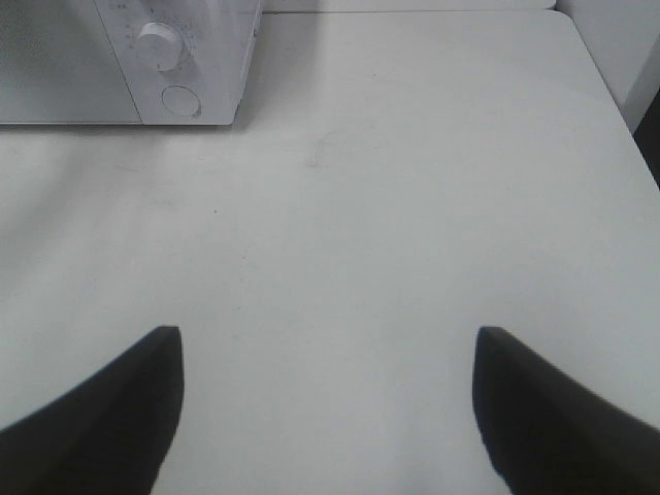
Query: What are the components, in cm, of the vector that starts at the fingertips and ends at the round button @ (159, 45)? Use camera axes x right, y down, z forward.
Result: (-14.3, -18.3, 31.2)
